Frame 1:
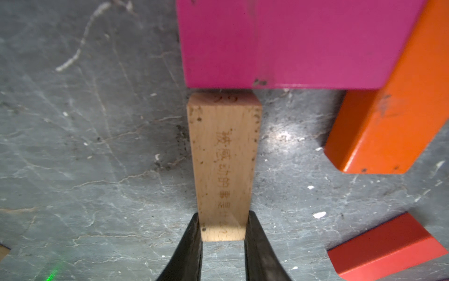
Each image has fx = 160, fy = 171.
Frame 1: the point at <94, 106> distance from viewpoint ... 6.5 cm.
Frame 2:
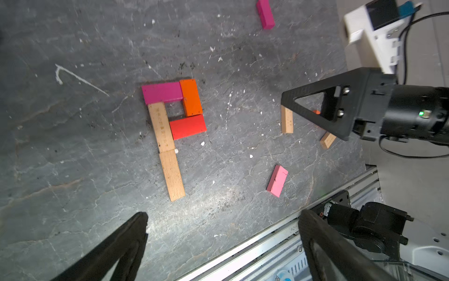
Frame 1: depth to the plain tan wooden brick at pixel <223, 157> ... 6.0 cm.
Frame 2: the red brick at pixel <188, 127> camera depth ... 27.1 cm.
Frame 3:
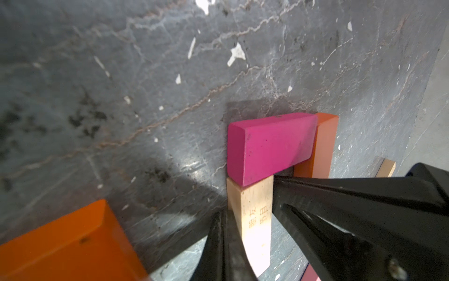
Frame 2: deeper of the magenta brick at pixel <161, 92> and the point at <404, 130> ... The magenta brick at pixel <161, 92>.
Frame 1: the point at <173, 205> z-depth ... 9.7 cm.
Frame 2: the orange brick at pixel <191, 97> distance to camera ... 27.8 cm.
